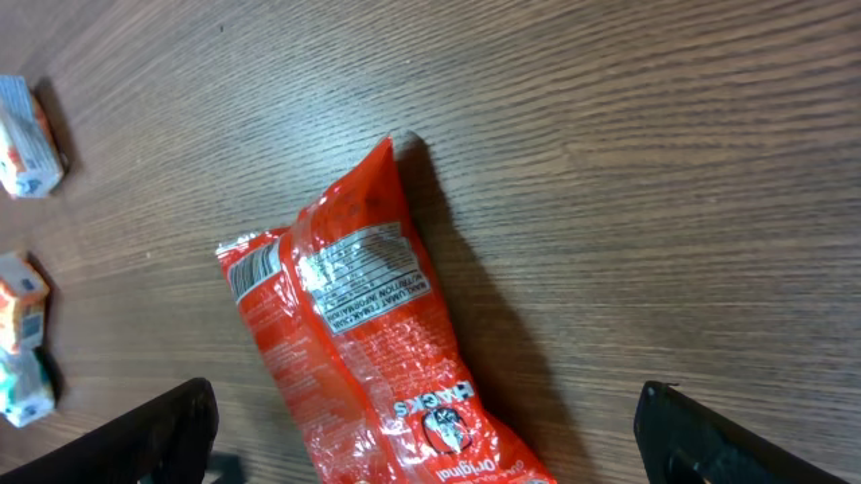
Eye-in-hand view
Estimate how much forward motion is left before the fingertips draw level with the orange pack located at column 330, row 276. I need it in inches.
2.6 inches
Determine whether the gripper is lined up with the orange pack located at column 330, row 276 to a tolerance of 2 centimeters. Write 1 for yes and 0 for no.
0
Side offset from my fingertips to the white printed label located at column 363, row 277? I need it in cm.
2.2 centimeters to the left
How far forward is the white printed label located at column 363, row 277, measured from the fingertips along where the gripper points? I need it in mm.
63 millimeters
